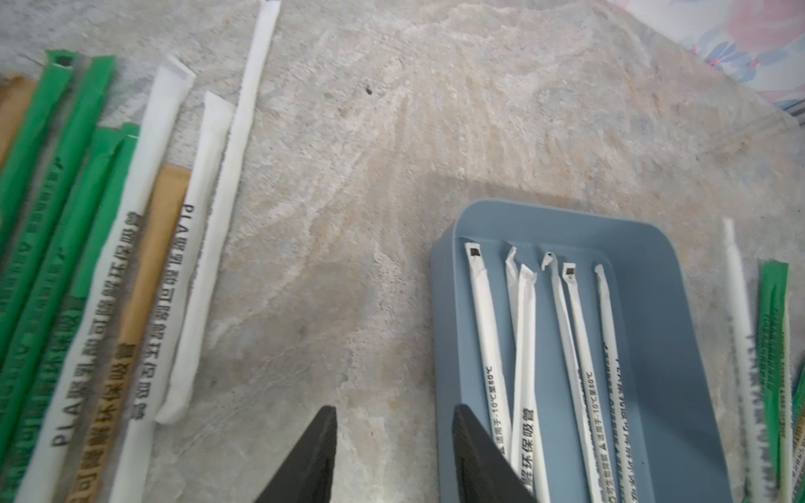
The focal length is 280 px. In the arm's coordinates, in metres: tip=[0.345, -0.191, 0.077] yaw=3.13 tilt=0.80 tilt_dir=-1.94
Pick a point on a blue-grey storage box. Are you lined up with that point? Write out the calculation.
Blue-grey storage box: at (680, 468)
Going straight down, the gripper lands at: (359, 386)
Offset right in the image ≈ 0.213 m
Offset up in the image ≈ -0.057 m
Image right, in the arm's axes = (cos(yaw), sin(yaw)) = (cos(3.13), sin(3.13)) = (-1.000, 0.012)
Image up, in the arm's axes = (-sin(yaw), cos(yaw)) = (-0.012, -1.000)
Move = offset right × image right + offset up × image up = 0.213 × (-1.000, 0.012) + (-0.057) × (-0.012, -1.000) = (-0.212, 0.060) m
New position = tip + move = (0.345, -0.191) + (-0.212, 0.060) = (0.133, -0.131) m
Distance to move = √((-0.212)² + 0.060²) = 0.220 m
Lined up (within 0.02 m)? 0.220 ≥ 0.02, so no
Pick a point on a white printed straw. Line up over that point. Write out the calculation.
White printed straw: at (608, 323)
Going straight down, the gripper lands at: (359, 386)
Offset right in the image ≈ 0.180 m
Offset up in the image ≈ 0.032 m
Image right, in the arm's axes = (cos(yaw), sin(yaw)) = (cos(3.13), sin(3.13)) = (-1.000, 0.012)
Image up, in the arm's axes = (-sin(yaw), cos(yaw)) = (-0.012, -1.000)
Move = offset right × image right + offset up × image up = 0.180 × (-1.000, 0.012) + 0.032 × (-0.012, -1.000) = (-0.180, -0.030) m
New position = tip + move = (0.345, -0.191) + (-0.180, -0.030) = (0.165, -0.221) m
Distance to move = √((-0.180)² + (-0.030)²) = 0.182 m
Lined up already (within 0.02 m)? 0.182 ≥ 0.02, so no
